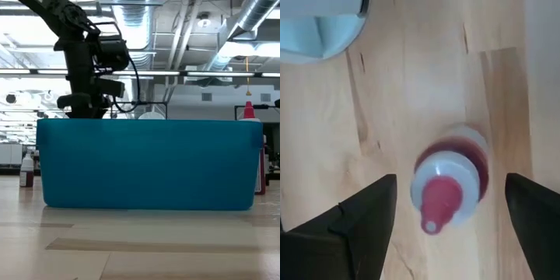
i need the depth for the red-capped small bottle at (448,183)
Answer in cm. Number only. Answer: 9.6
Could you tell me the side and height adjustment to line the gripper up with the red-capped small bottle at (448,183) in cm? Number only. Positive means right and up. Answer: -0.3, 0.8
